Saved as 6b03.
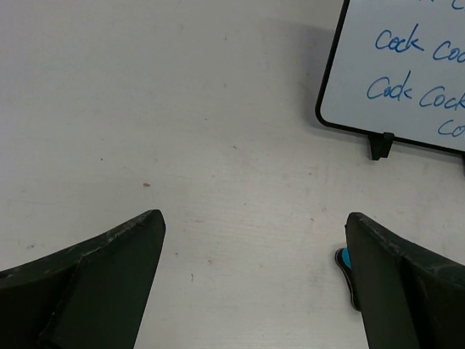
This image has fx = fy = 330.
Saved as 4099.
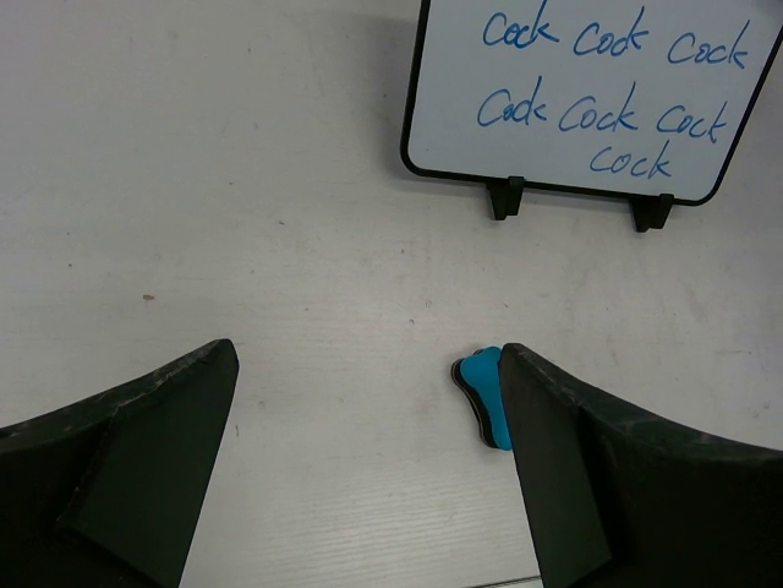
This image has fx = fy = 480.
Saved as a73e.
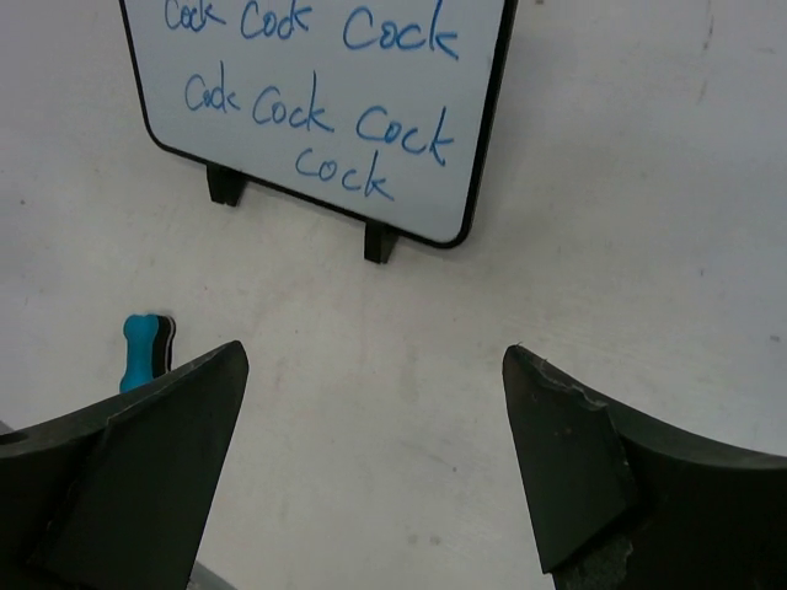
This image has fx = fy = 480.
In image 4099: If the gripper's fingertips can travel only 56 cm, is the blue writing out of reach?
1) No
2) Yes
1) No
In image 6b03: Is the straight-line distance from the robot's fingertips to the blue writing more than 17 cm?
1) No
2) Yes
2) Yes
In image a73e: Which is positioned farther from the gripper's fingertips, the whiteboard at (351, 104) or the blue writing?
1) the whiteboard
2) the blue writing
2) the blue writing
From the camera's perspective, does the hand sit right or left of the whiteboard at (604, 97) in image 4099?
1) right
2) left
2) left
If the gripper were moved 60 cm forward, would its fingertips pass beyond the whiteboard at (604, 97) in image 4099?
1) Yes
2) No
1) Yes
